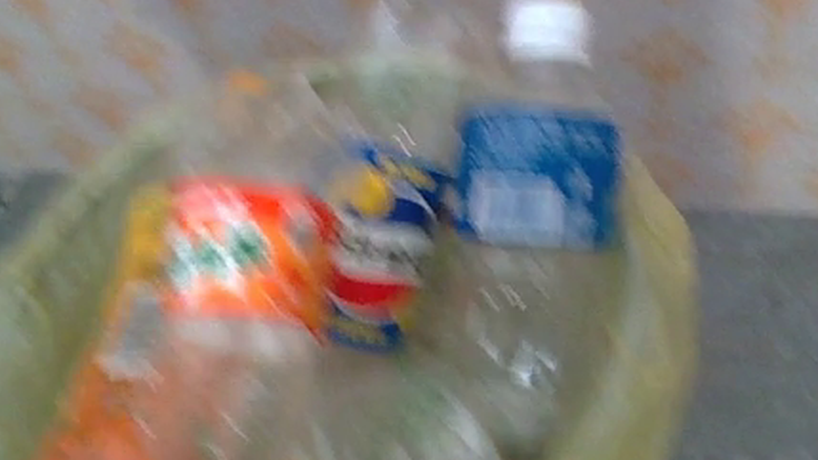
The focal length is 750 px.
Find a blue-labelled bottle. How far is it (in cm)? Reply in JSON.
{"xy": [536, 172], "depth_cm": 25.6}
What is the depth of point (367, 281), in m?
0.287
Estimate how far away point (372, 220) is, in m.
0.285
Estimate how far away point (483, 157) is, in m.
0.260
